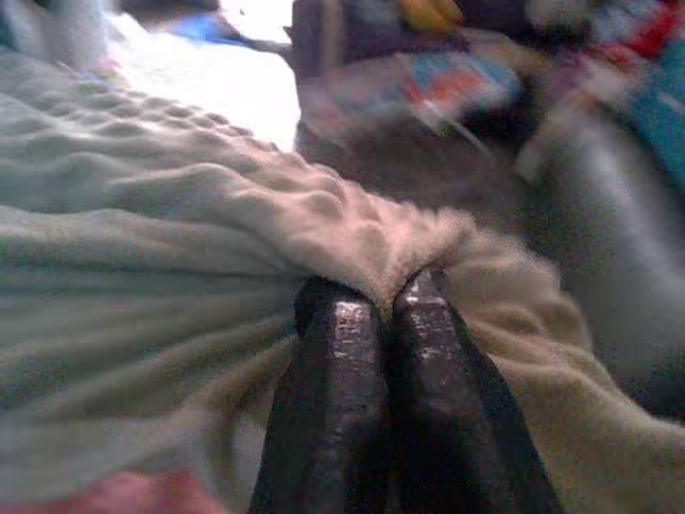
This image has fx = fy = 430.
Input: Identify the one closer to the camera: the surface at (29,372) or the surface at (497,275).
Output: The surface at (29,372)
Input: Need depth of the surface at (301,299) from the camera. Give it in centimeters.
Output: 9.1 cm
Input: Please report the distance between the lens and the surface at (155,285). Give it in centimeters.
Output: 10.4 cm
